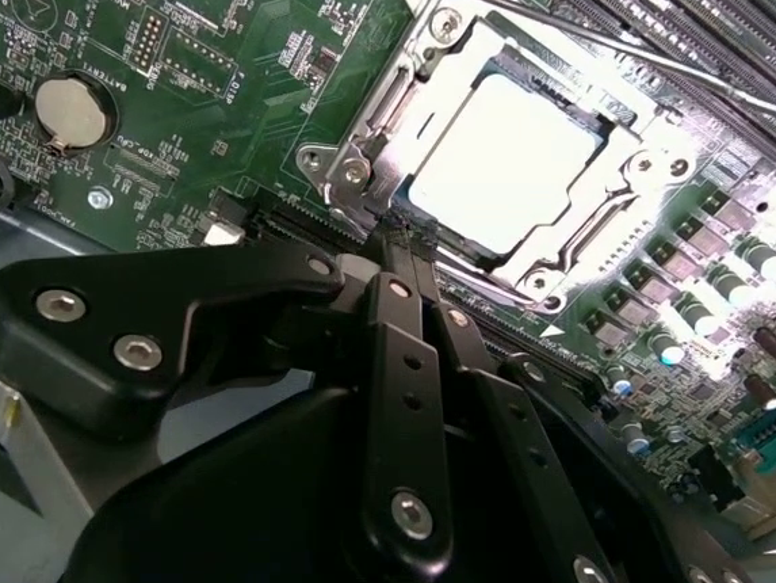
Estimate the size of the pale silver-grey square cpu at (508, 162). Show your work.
Actual span: about 4.4 cm
Endpoints: (464, 235), (547, 100)
Span in pixels = sqrt((547 - 464)^2 + (235 - 100)^2) = 158 px
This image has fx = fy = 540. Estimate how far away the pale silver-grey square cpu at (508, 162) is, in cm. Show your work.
Depth = focal length * actual span / span in pixels = 540 * 4.4 / 158 = 15.0 cm
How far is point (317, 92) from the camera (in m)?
0.15
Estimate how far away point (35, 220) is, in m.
0.17
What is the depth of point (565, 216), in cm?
16.1
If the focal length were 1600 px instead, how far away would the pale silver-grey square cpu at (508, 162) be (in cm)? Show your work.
Depth = focal length * actual span / span in pixels = 1600 * 4.4 / 158 = 44.6 cm
